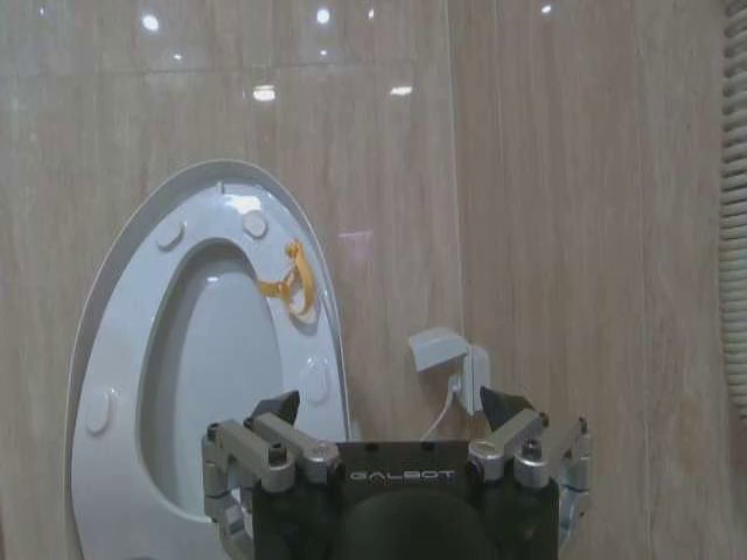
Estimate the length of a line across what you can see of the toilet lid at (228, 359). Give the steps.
Real span ≈ 36.6 cm
Opposite edges: (71, 361), (341, 358)
Span in pixels = √((341 - 71)² + (361 - 358)²) = 270 px
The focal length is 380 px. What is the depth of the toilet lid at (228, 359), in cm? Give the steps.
Depth = focal length × real span / span in pixels = 380 × 36.6 / 270 = 51.5 cm
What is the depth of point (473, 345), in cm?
78.8
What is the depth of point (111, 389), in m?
0.512
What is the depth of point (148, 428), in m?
0.525
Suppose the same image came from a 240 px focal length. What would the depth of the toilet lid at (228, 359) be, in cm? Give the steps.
Depth = focal length × real span / span in pixels = 240 × 36.6 / 270 = 32.5 cm
